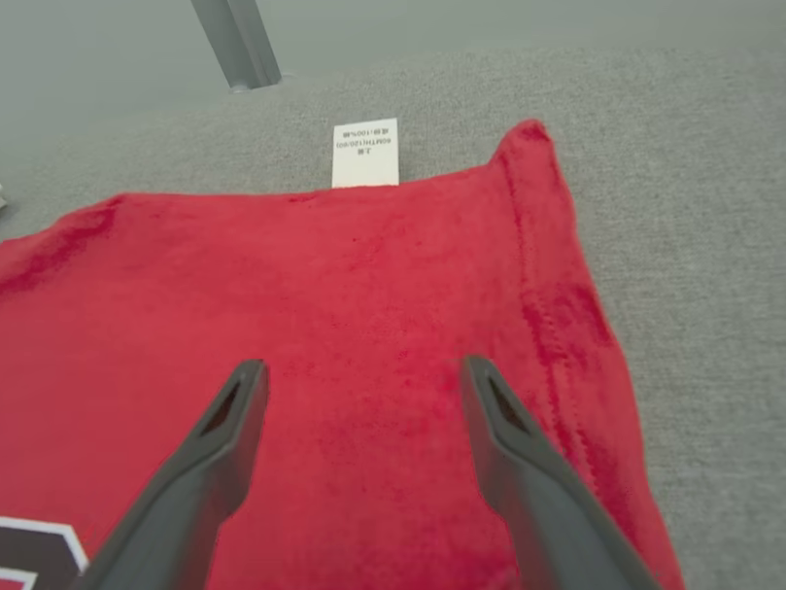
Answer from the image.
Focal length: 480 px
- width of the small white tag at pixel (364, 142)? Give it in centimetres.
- 2.6cm
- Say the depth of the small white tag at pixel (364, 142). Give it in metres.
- 0.192m
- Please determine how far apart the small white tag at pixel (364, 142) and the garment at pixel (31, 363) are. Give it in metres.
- 0.155m
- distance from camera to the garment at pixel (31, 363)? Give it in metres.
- 0.180m
